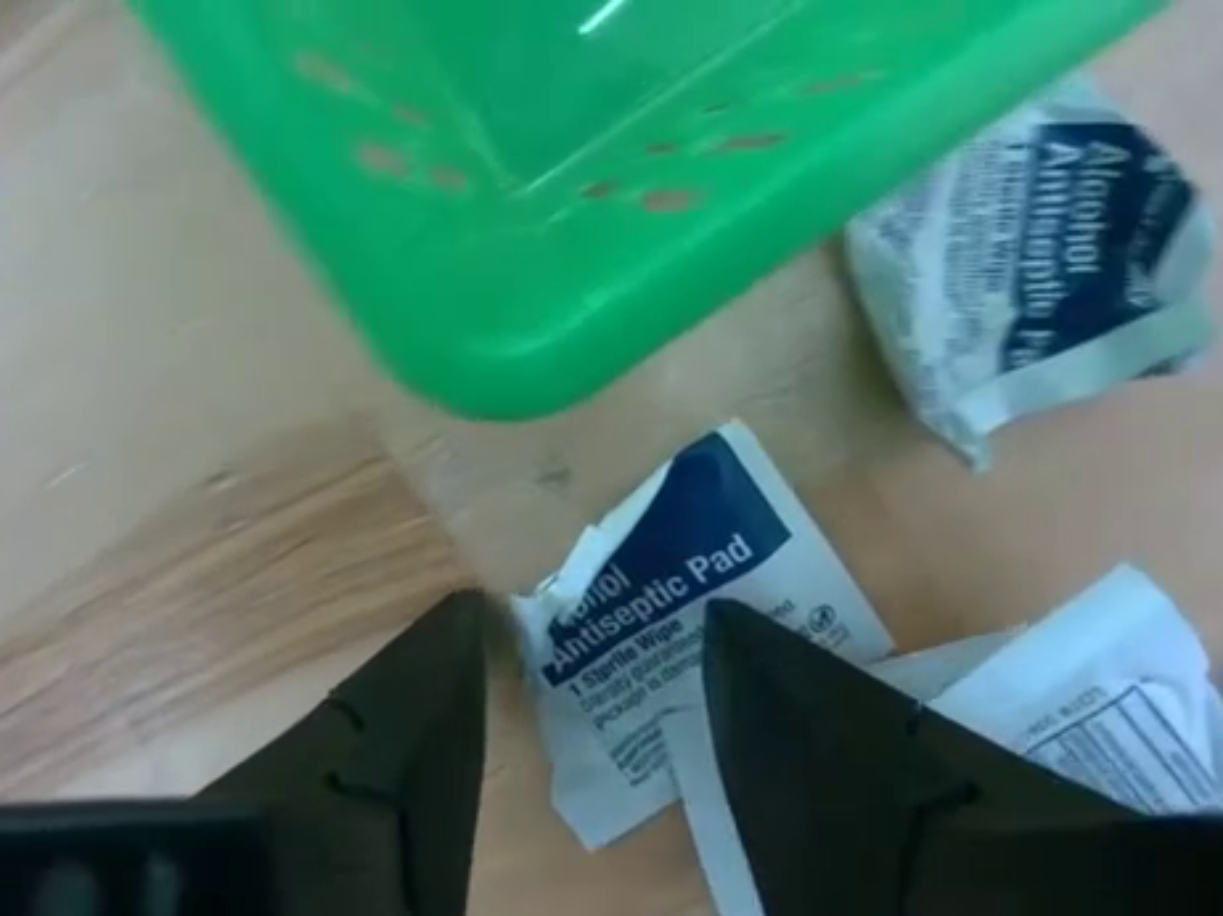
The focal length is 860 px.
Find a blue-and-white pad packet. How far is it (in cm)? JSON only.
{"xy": [1033, 255], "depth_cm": 9.9}
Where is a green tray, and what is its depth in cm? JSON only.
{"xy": [546, 168], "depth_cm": 10.0}
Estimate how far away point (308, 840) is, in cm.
4.3
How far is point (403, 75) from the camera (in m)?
0.09
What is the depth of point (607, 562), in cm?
10.9
